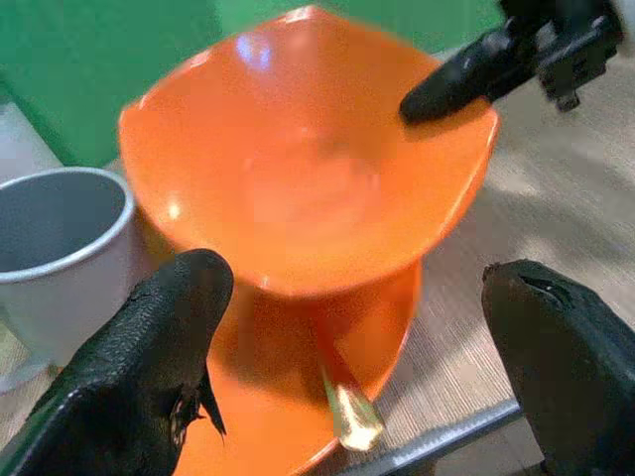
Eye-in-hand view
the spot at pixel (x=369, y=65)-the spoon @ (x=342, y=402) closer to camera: the spoon @ (x=342, y=402)
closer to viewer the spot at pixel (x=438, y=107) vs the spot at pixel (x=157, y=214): the spot at pixel (x=157, y=214)
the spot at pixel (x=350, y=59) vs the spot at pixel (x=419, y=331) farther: the spot at pixel (x=350, y=59)
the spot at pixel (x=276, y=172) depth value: 9.9 inches
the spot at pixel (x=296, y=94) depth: 10.0 inches
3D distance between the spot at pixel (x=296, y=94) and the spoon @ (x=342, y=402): 7.2 inches
